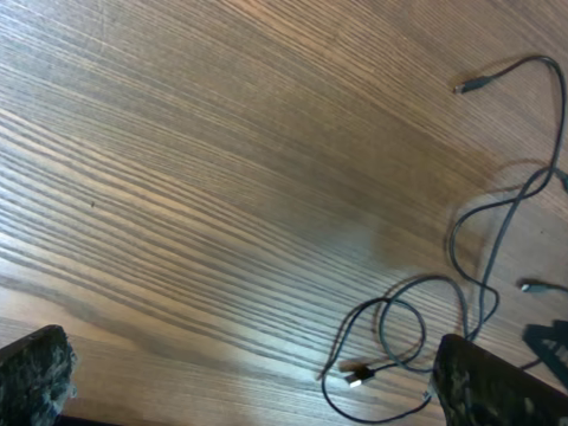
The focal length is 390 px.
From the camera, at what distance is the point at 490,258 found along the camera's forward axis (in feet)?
1.295

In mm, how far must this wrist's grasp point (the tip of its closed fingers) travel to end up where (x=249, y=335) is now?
262

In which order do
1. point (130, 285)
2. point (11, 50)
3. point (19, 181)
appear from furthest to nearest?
point (130, 285) → point (19, 181) → point (11, 50)

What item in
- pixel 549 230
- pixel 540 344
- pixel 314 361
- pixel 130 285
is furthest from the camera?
pixel 549 230

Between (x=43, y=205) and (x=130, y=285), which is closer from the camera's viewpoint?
(x=43, y=205)

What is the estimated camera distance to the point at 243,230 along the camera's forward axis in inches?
12.06

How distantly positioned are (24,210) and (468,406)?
28.1 centimetres

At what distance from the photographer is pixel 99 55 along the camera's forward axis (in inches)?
9.26

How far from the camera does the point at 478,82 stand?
0.318 m

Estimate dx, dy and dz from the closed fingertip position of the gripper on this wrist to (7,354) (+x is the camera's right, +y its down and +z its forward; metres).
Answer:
(-0.046, -0.006, -0.024)

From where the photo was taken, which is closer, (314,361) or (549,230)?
(314,361)

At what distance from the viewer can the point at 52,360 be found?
0.084m

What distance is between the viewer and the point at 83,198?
26.2 cm

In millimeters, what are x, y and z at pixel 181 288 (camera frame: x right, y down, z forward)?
(-84, 61, 308)

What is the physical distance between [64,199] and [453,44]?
0.312 meters

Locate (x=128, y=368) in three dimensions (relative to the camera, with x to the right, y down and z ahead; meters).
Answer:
(-0.135, 0.135, 0.321)

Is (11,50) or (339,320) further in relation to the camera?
(339,320)

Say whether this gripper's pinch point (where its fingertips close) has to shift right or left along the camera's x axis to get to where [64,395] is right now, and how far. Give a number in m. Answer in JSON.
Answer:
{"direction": "left", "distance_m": 0.046}

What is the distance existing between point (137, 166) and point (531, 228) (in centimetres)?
37.7

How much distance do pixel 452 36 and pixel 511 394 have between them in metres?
0.297

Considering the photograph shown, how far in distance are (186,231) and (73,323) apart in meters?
0.118

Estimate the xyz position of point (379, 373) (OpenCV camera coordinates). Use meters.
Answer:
(0.099, 0.169, 0.409)

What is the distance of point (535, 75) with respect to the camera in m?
0.335

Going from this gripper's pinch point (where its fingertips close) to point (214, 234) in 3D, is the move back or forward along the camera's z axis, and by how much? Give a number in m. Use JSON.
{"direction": "forward", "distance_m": 0.206}

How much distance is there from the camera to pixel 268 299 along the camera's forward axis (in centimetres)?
33.6

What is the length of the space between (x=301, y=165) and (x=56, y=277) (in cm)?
20.5

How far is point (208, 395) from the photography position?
35.6cm
